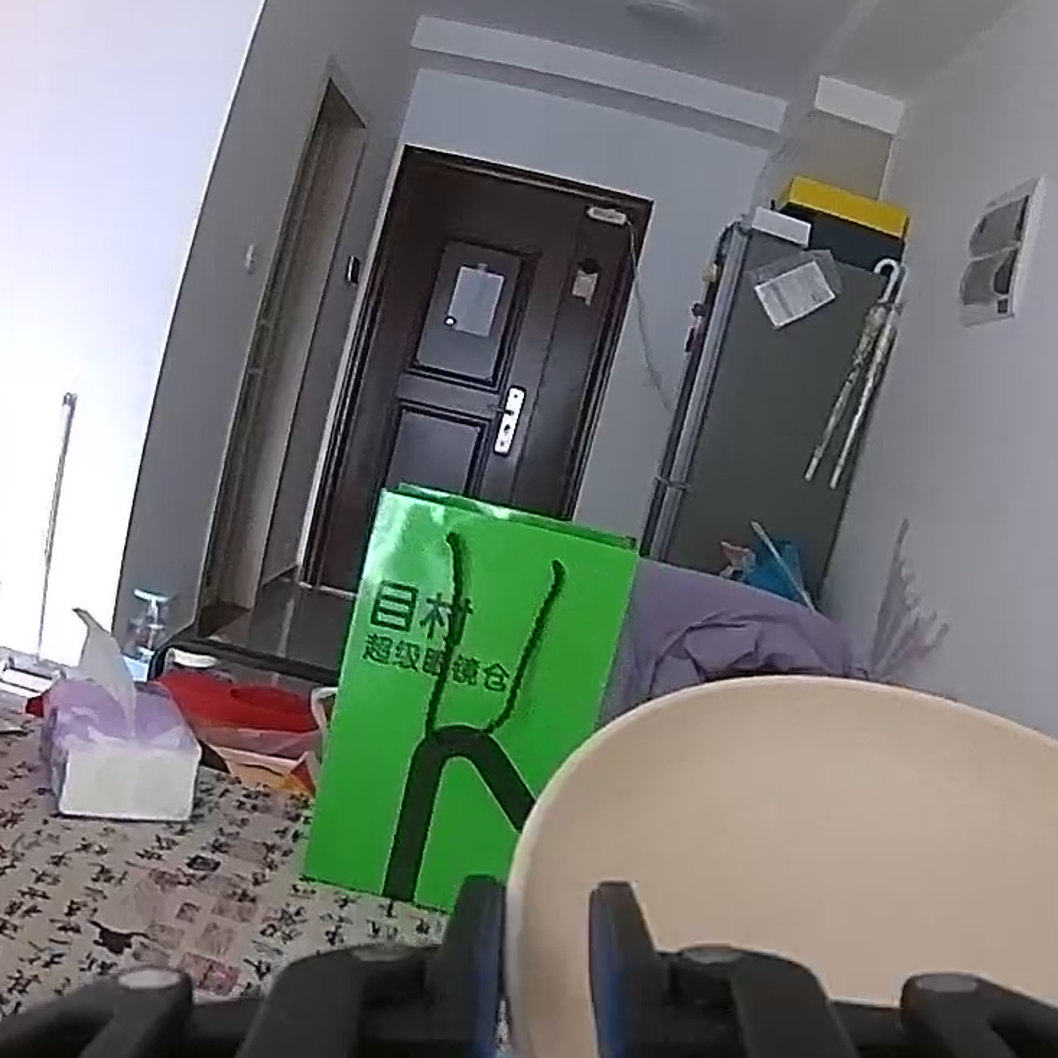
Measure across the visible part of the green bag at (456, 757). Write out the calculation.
Physical span ≈ 28.4 cm
Edge pixels: (423, 903), (513, 509)
Apparent span = √((513 - 423)² + (903 - 509)²) = 404 px
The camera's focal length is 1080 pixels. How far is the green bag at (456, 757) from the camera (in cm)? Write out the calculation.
Distance from the camera = focal length × physical span / apparent span = 1080 × 28.4 / 404 = 75.9 cm
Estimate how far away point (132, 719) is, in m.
0.742
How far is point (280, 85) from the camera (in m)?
3.004
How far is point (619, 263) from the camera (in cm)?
502.5
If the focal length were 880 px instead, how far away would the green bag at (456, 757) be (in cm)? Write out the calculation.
Distance from the camera = focal length × physical span / apparent span = 880 × 28.4 / 404 = 61.9 cm
